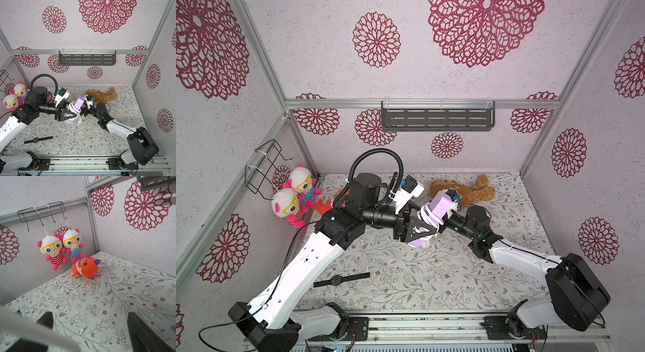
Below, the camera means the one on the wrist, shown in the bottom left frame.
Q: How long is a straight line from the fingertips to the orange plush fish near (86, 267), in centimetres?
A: 39.6 centimetres in a straight line.
